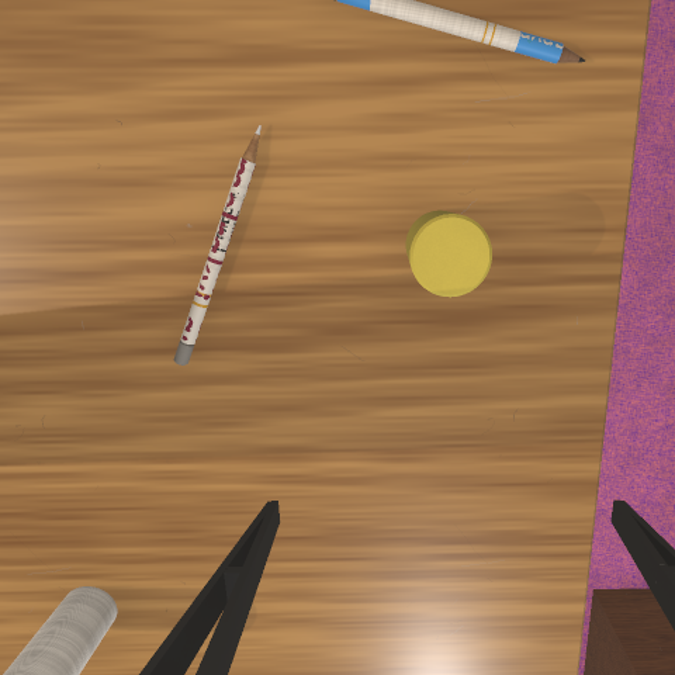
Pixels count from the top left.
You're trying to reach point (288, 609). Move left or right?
left
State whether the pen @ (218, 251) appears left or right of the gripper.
Hmm, left.
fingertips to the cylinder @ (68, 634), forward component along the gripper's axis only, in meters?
Approximately 0.099 meters.
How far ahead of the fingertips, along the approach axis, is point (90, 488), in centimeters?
Still 13.5 centimeters.
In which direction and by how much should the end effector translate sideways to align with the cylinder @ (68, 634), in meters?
I'd say 0.194 meters left.
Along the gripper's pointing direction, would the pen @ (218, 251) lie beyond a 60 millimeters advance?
Yes.
